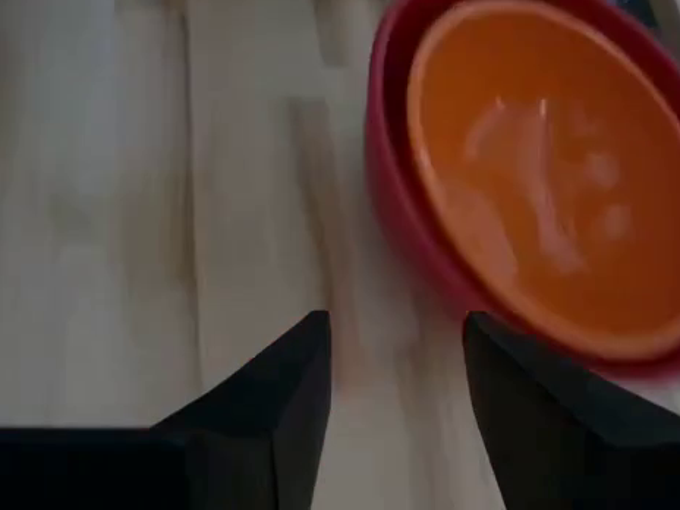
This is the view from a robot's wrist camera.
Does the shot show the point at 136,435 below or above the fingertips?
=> below
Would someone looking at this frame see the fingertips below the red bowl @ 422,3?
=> yes
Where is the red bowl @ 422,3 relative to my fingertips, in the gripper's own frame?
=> 0.029 m to the right / 0.090 m up / 0.201 m forward
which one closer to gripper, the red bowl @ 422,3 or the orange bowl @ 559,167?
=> red bowl
